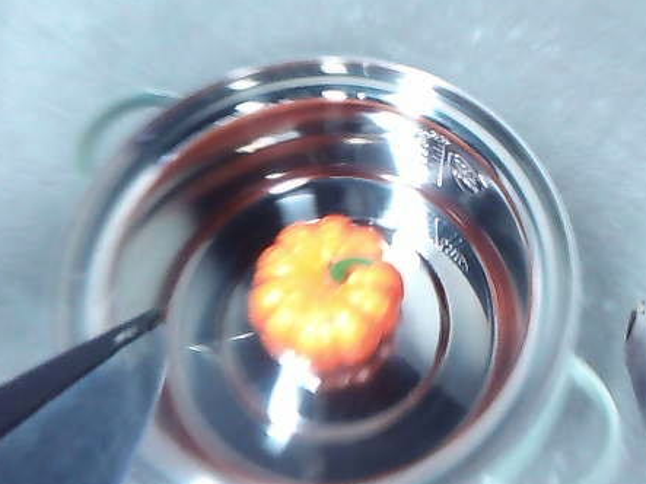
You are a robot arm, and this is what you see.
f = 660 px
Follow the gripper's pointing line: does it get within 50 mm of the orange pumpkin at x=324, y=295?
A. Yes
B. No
B. No
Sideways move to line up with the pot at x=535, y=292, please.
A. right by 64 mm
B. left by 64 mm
A. right by 64 mm
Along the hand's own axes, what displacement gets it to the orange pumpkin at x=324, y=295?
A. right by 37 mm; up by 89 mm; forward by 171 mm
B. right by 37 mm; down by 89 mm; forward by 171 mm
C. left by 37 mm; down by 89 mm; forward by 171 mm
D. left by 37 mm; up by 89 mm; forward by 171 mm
C. left by 37 mm; down by 89 mm; forward by 171 mm
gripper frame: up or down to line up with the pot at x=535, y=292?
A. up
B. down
B. down
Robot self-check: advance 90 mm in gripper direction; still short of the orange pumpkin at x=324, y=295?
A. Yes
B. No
A. Yes
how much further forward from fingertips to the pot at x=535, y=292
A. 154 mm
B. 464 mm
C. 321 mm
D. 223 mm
A. 154 mm
